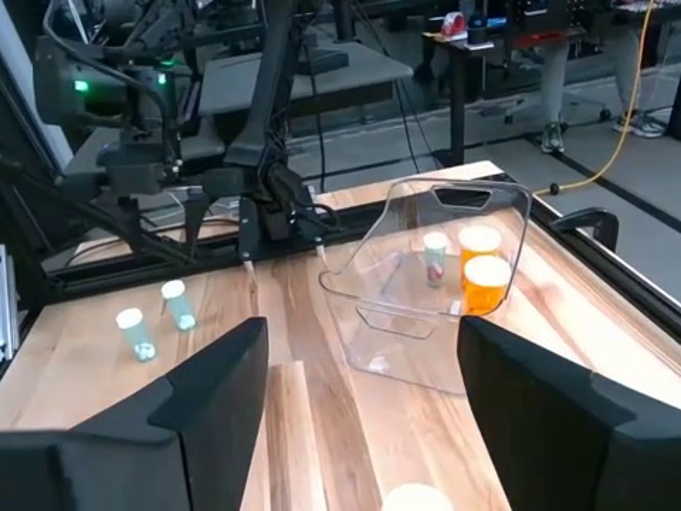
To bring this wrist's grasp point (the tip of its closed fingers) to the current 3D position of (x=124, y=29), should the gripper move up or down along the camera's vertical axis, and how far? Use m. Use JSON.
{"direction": "up", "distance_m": 0.238}

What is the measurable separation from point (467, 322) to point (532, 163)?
9.688 ft

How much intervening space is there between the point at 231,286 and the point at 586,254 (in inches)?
18.04

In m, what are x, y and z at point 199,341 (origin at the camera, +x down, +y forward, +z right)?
(0.102, 0.541, -0.169)

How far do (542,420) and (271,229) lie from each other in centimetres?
61.7

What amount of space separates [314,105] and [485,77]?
3035 millimetres

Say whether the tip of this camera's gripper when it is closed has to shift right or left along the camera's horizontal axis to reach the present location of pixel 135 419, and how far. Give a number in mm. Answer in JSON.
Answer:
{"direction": "left", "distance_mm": 34}

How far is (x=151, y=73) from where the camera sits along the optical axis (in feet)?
1.43

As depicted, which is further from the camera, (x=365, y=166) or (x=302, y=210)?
(x=365, y=166)

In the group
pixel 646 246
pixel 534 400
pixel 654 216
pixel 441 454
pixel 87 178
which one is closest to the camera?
pixel 534 400

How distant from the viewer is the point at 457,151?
2.77m

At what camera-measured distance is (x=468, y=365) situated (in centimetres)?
9.9

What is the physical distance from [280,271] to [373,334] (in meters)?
0.19

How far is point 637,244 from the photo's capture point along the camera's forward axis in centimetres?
199.0

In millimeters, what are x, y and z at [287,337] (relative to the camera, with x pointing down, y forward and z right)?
(94, 529, -62)

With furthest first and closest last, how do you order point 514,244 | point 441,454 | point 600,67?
point 600,67 > point 514,244 > point 441,454

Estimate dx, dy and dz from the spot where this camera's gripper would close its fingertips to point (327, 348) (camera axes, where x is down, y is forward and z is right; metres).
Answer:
(0.084, 0.396, -0.022)

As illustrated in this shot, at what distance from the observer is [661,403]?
65mm

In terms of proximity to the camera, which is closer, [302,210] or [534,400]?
[534,400]

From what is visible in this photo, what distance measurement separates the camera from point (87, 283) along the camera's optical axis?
0.66 m

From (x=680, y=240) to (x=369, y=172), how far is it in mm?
1638

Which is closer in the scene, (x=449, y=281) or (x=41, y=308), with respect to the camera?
(x=449, y=281)

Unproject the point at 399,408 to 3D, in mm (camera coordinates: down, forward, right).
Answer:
(142, 427, 54)

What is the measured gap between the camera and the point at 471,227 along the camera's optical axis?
54.7 cm

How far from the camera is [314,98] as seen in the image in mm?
954

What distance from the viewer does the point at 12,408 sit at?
1.589 feet

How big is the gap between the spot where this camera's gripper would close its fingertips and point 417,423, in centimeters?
33.5
